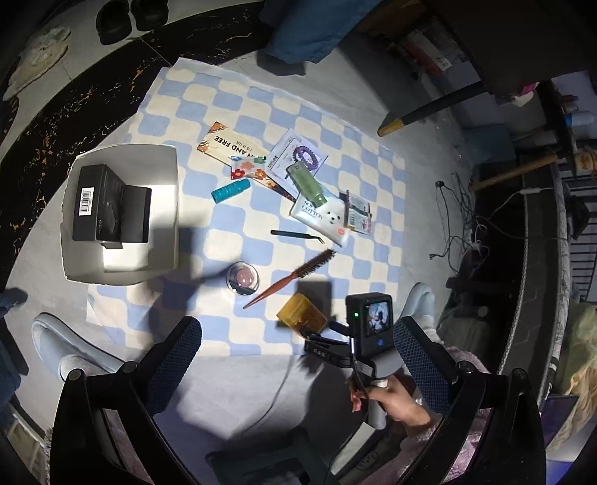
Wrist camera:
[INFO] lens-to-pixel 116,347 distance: 28.3 cm
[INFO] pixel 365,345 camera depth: 31.3 cm
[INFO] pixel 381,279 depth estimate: 54.9 cm
